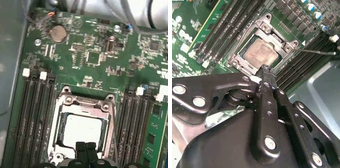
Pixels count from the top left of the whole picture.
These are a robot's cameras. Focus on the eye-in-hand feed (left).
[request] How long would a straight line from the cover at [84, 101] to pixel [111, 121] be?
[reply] 0.043 m.
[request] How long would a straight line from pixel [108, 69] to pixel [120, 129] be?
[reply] 0.077 m.
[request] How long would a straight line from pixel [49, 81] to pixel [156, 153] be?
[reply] 0.145 m.
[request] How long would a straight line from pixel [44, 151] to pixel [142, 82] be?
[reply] 0.150 m.
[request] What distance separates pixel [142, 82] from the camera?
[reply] 0.236 m.
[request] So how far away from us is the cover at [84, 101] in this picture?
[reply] 0.226 m.
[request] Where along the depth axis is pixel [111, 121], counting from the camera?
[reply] 0.232 m.
